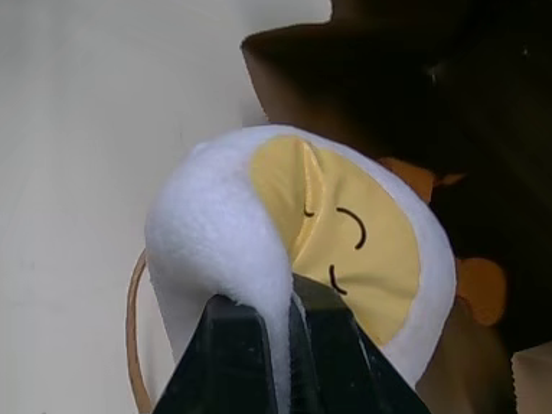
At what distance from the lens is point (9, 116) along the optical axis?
0.814 feet

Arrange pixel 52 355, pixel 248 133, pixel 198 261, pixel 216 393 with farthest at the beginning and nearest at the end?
pixel 52 355, pixel 248 133, pixel 198 261, pixel 216 393

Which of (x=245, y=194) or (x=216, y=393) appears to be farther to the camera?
(x=245, y=194)

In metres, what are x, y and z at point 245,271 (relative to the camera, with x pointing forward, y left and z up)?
(0.082, 0.004, -0.009)

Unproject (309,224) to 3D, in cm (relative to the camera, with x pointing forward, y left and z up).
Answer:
(11.5, -0.6, -0.4)

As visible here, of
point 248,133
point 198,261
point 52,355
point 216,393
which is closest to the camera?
point 216,393

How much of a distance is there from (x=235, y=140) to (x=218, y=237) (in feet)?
0.134

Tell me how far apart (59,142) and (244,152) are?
159mm

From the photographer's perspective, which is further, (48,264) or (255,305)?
(48,264)

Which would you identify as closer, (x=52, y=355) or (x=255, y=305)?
(x=255, y=305)

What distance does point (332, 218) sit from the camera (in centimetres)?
11.7

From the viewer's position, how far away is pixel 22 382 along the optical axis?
19.0 cm

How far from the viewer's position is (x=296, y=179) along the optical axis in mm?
119

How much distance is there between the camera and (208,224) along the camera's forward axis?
0.090m

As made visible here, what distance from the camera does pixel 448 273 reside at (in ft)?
0.429

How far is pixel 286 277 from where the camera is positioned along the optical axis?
0.284ft

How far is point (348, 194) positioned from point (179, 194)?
0.136ft

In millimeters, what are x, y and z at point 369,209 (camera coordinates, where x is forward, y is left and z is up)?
(124, -20, -1)

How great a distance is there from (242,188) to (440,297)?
53 millimetres

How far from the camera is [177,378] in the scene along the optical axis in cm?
6.8

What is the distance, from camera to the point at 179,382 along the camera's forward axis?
0.067 meters
